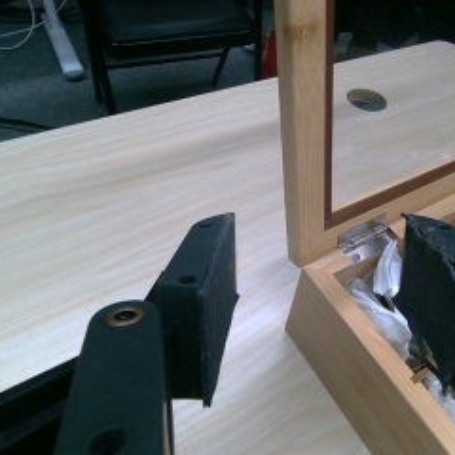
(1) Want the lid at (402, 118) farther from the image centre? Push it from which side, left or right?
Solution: left
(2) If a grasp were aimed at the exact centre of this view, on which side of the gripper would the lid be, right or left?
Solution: right
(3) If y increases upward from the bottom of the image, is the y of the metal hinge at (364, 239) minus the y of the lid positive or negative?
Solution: negative
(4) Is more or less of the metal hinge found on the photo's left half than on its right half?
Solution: less
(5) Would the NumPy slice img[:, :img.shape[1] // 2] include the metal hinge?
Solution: no
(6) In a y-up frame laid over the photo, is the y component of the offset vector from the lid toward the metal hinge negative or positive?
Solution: negative
